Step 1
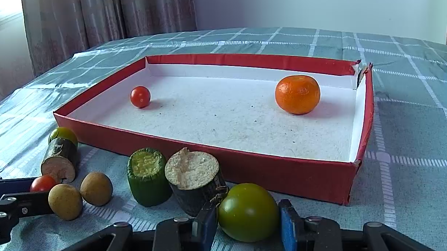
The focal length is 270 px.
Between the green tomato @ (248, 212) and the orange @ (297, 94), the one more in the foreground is the green tomato.
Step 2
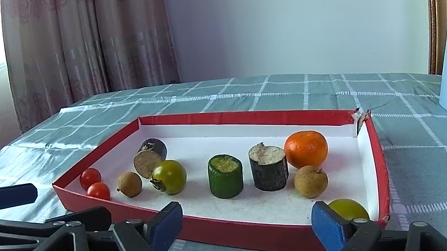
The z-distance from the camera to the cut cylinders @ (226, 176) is 9.4 in.
